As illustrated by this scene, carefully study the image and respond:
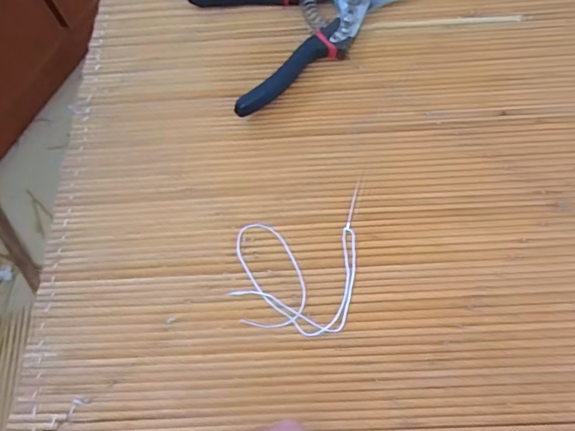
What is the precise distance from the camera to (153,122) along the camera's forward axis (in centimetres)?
37.4

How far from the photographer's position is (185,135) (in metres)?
0.37

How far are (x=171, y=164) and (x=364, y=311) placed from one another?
18.0 cm

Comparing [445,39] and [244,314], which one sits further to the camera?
[445,39]

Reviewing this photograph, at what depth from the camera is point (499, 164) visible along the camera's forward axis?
1.085 ft

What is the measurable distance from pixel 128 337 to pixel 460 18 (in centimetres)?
35.9

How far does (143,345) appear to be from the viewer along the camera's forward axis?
0.30 metres

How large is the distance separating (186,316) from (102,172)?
13.4 cm

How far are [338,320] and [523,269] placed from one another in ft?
0.41

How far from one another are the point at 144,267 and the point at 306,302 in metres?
0.11

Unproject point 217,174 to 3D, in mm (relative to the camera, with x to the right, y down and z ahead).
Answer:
(-52, -31, 353)

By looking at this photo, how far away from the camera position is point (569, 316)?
28.2 cm

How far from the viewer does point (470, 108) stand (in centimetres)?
35.2

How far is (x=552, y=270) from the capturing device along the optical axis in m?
0.29

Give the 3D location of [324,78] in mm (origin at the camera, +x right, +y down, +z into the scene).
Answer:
(30, -111, 376)

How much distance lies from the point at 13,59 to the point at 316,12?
27.41 inches

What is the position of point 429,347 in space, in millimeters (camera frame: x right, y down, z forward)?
(86, 80, 285)

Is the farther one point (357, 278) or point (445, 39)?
point (445, 39)

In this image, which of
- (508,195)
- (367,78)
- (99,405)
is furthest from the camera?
(367,78)

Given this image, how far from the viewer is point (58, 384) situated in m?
0.30

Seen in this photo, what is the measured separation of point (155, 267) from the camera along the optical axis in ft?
1.07

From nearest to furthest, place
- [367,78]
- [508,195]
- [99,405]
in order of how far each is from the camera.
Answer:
1. [99,405]
2. [508,195]
3. [367,78]
